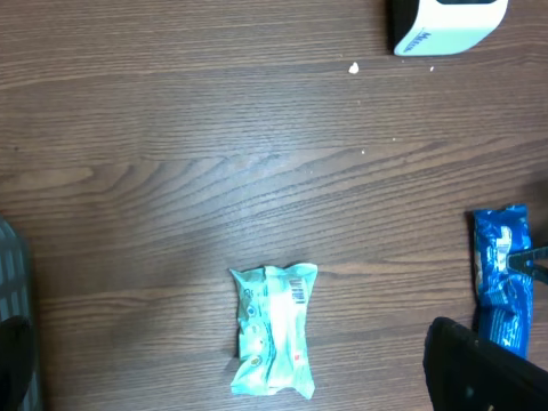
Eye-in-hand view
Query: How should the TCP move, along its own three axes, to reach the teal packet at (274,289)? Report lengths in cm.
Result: Shift 4.8 centimetres right, 15.4 centimetres down and 21.2 centimetres forward.
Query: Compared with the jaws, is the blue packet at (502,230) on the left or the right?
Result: Confirmed: right.
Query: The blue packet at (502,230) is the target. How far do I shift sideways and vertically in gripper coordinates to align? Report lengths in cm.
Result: Aligning the claw with the blue packet at (502,230) in gripper coordinates takes 28.9 centimetres right and 11.7 centimetres down.
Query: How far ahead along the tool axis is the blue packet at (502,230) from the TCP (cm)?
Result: Something like 26.1 centimetres.
